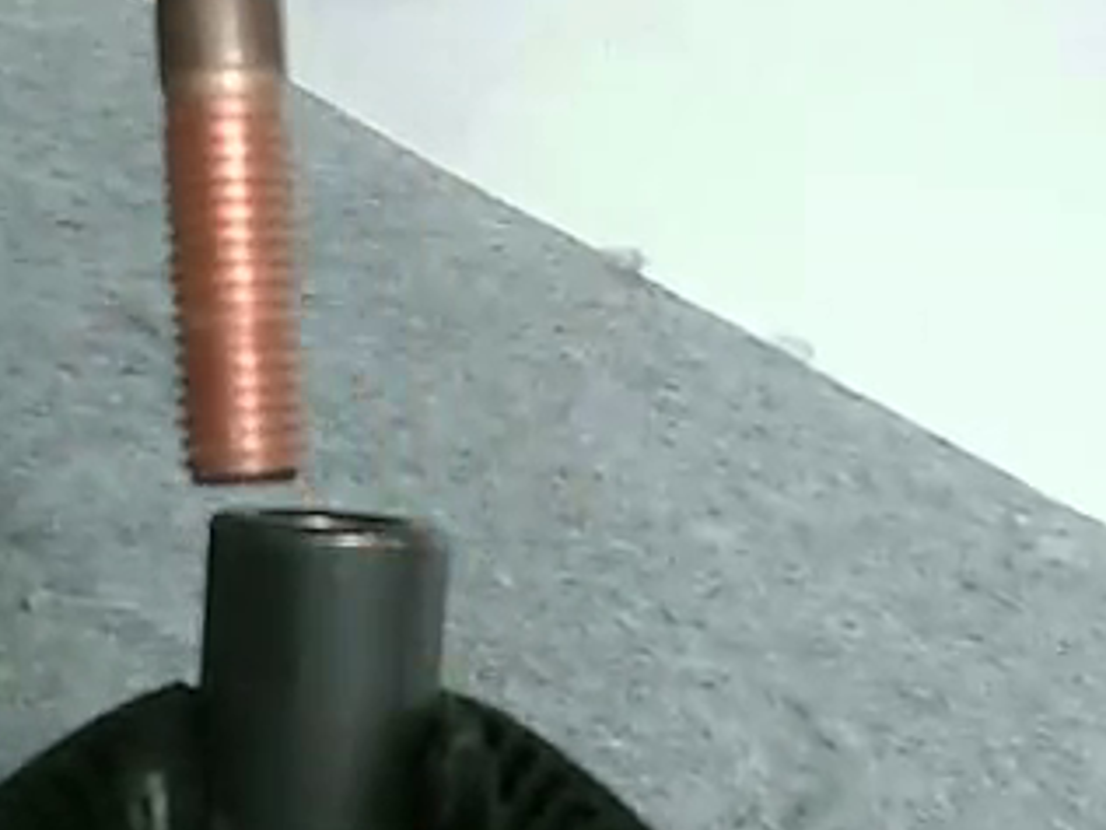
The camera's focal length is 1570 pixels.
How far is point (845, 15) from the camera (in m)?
0.46
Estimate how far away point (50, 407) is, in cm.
36.1
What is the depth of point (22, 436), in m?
0.35
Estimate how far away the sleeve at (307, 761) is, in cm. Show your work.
Real size ≈ 1.8 cm
Edges: (190, 751), (423, 771)
Apparent size = √((423 − 190)² + (771 − 751)²) = 234 px
Distance = focal length × real size / apparent size = 1570 × 1.8 / 234 = 12.1 cm
